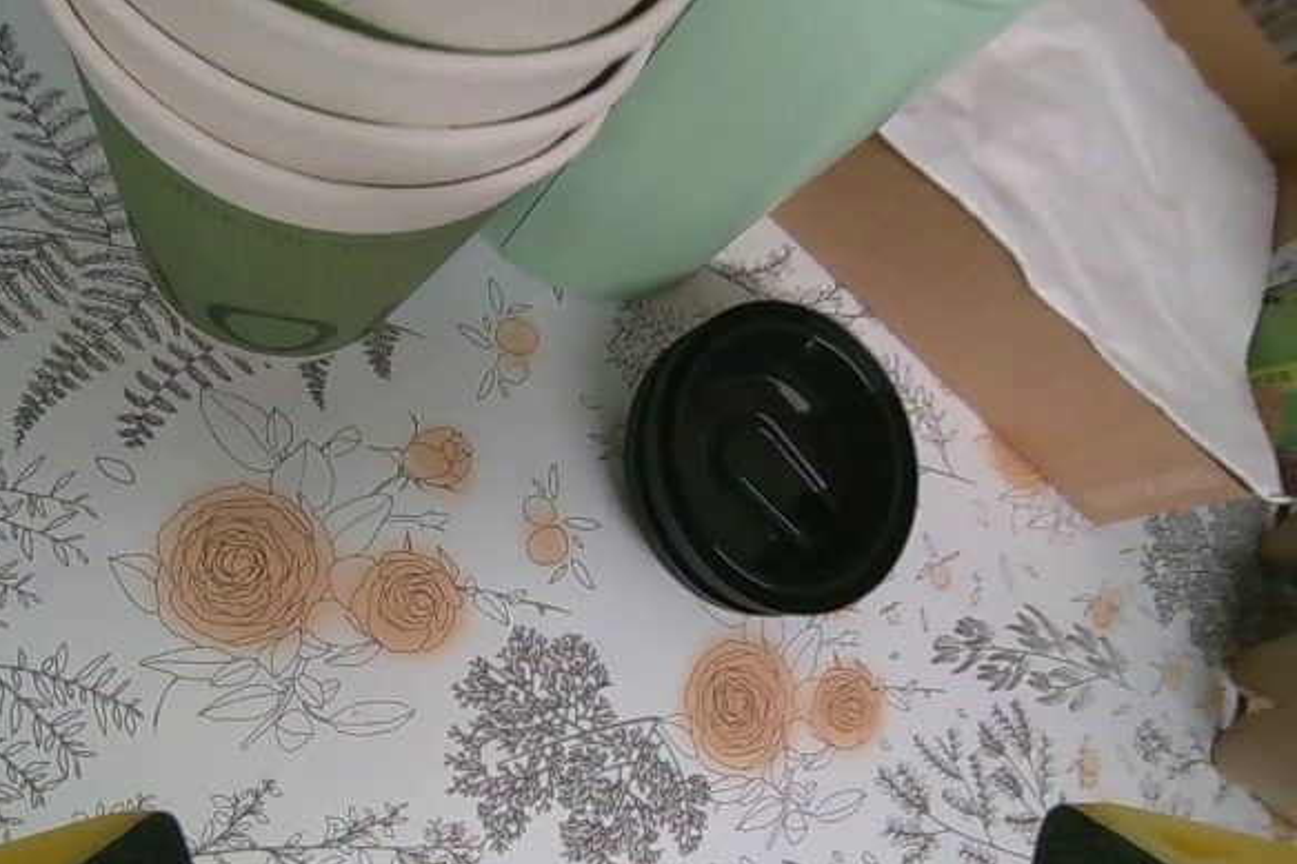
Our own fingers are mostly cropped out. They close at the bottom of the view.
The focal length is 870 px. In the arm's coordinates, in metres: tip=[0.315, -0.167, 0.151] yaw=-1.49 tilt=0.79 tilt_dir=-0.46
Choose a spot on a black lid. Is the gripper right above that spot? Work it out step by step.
Black lid: at (771, 454)
Where the gripper would land: (352, 775)
Offset right in the image ≈ 0.117 m
Offset up in the image ≈ 0.091 m
Image right, in the arm's axes = (cos(yaw), sin(yaw)) = (cos(-1.49), sin(-1.49)) = (0.081, -0.997)
Image up, in the arm's axes = (-sin(yaw), cos(yaw)) = (0.997, 0.081)
Move = offset right * image right + offset up * image up = 0.117 * (0.081, -0.997) + 0.091 * (0.997, 0.081) = (0.100, -0.109) m
New position = tip + move = (0.315, -0.167) + (0.100, -0.109) = (0.415, -0.276) m
Length of the move = sqrt(0.100^2 + (-0.109)^2) = 0.148 m
Lined up (within 0.02 m)? 0.148 >= 0.02, so no
